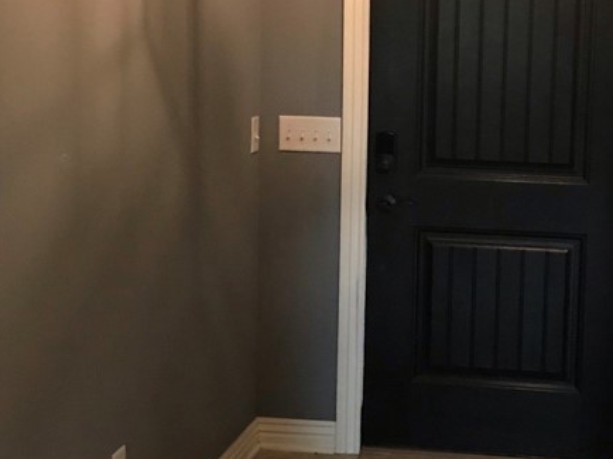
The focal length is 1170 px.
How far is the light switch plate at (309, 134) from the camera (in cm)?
394.8
